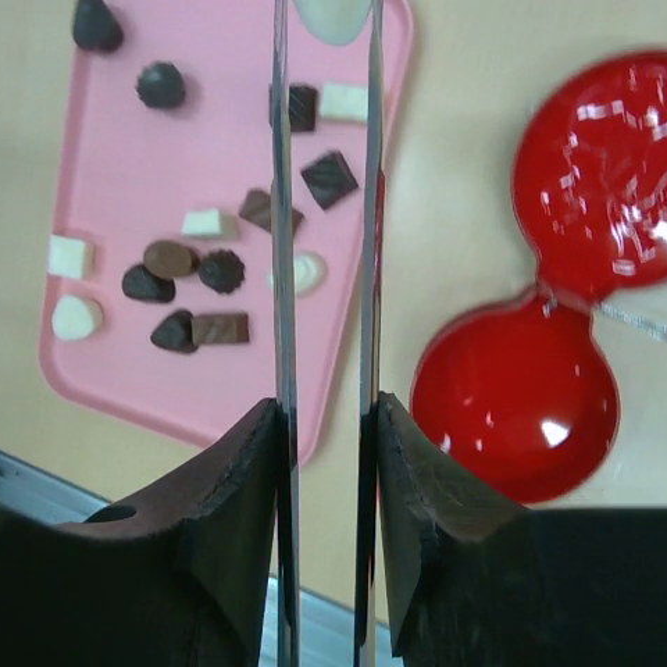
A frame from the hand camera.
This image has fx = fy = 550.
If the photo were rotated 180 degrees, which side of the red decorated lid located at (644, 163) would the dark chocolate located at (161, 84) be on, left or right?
right
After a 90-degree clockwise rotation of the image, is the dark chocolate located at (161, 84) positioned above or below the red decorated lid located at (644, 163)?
above
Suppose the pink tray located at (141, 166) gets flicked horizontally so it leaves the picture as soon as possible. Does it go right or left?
left
